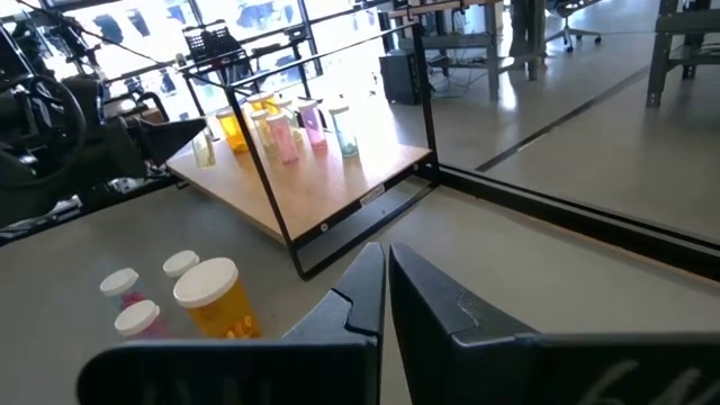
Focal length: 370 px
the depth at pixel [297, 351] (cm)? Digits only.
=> 3
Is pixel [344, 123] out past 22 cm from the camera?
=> Yes
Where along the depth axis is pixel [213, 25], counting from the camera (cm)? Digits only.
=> 328
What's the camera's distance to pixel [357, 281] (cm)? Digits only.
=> 8
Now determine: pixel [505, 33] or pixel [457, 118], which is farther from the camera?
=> pixel [505, 33]
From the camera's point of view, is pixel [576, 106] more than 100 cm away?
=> Yes
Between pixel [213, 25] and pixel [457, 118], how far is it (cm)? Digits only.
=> 232
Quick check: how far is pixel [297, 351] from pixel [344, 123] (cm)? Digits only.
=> 43
